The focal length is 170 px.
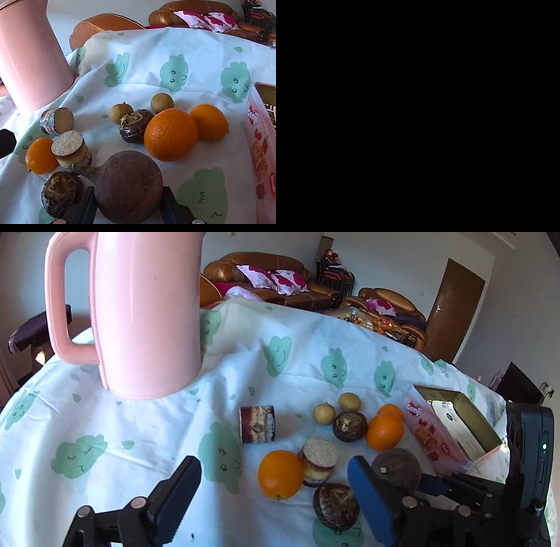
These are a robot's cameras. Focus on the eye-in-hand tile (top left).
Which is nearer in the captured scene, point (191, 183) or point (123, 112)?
point (191, 183)

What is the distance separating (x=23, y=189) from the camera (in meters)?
0.137

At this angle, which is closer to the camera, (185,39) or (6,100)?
(185,39)

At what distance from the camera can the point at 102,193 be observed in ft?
0.289

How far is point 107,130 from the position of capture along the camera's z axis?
0.188 metres

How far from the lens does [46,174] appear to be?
0.150 metres

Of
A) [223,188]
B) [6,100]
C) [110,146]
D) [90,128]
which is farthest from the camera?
[6,100]

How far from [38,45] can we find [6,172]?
209mm

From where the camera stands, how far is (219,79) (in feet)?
0.710

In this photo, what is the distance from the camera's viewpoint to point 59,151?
13.7cm

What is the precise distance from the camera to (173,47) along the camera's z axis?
0.259 m

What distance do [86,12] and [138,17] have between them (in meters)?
0.766

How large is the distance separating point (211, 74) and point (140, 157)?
0.180 metres

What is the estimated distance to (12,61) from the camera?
0.223 meters

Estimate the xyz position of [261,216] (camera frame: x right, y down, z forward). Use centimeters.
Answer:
(9.3, 6.8, 8.1)

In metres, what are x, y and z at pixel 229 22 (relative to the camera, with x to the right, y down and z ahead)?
(1.503, -1.583, 2.260)

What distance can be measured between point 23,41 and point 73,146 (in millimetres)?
215

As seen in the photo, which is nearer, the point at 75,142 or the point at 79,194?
the point at 79,194

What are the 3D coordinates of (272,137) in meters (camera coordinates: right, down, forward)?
(0.099, 0.012, 0.094)

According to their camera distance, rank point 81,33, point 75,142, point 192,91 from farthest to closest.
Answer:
1. point 81,33
2. point 192,91
3. point 75,142

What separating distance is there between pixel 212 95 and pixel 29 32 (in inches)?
11.52

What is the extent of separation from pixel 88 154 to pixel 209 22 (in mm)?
2564

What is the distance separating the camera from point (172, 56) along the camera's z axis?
0.836 feet
